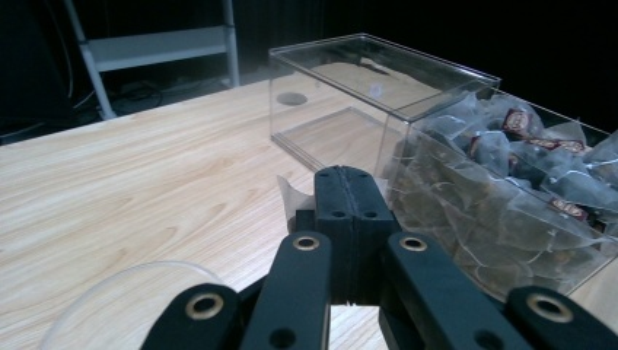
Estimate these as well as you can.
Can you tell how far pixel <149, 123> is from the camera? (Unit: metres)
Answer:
0.417
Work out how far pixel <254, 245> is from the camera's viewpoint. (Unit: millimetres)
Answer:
271
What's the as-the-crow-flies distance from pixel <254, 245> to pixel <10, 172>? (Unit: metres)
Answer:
0.272
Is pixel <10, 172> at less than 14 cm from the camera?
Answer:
No
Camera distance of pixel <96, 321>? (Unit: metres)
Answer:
0.212
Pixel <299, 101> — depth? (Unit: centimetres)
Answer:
33.0
